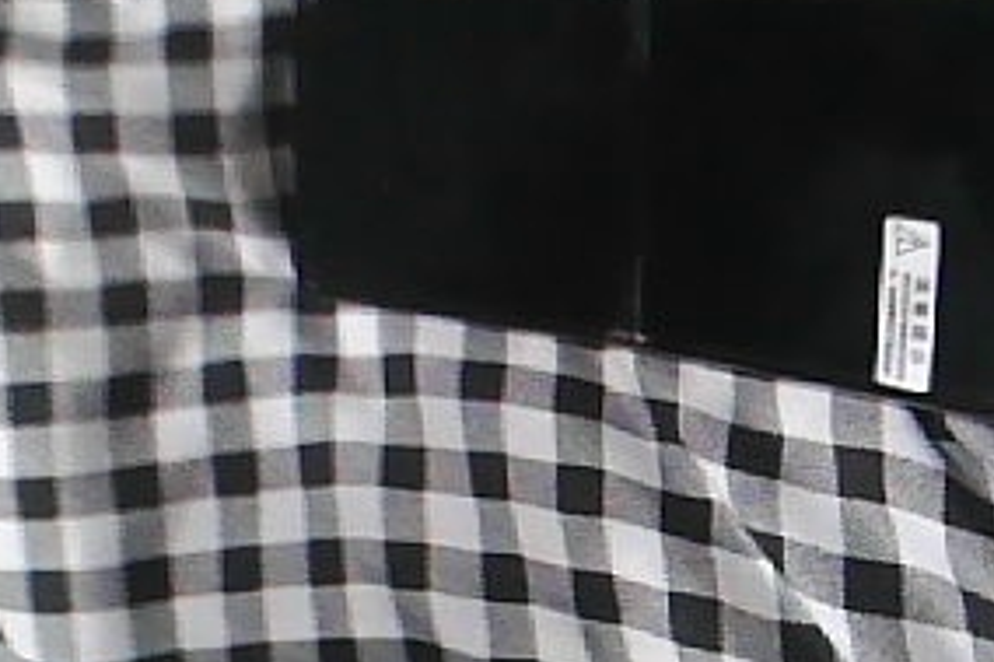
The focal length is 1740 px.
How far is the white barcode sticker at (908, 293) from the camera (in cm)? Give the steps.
True size ≈ 3.1 cm
Endpoints: (902, 389), (913, 218)
Size in pixels = √((913 − 902)² + (389 − 218)²) = 171 px
Depth = focal length × true size ÷ size in pixels = 1740 × 3.1 ÷ 171 = 31.5 cm
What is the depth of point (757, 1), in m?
0.312
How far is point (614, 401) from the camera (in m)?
0.342
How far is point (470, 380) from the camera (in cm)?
35.7
